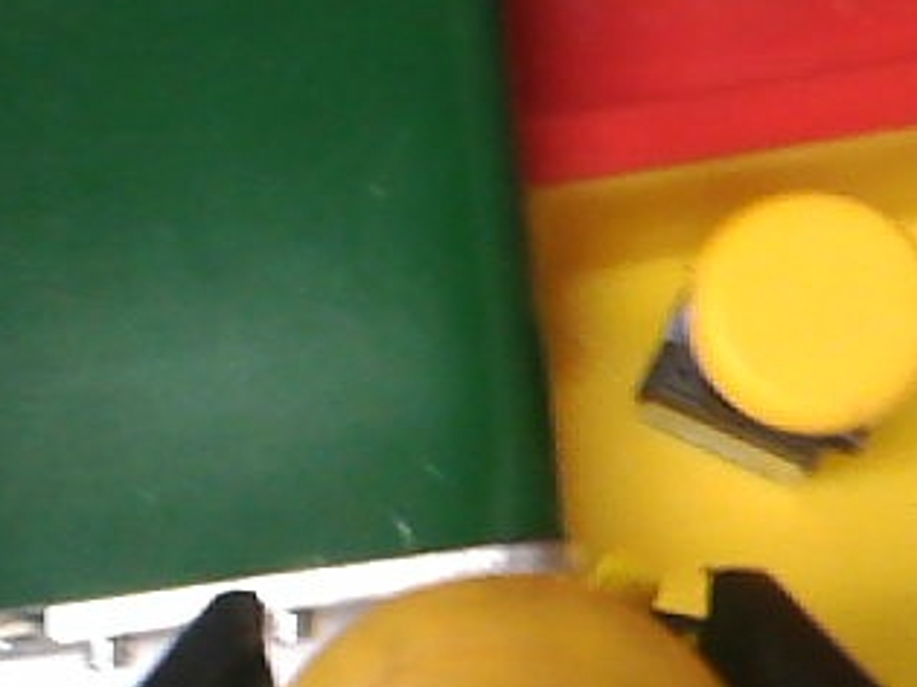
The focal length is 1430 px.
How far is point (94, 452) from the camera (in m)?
0.222
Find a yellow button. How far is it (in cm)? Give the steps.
Location: (813, 304)
Edges: (813, 193), (813, 432)
Span in the image = 432 − 193 = 239 px
Physical span ≈ 3.6 cm
Depth = focal length × physical span / span in the image = 1430 × 3.6 / 239 = 21.5 cm
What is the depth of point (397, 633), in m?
0.093
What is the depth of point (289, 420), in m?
0.223
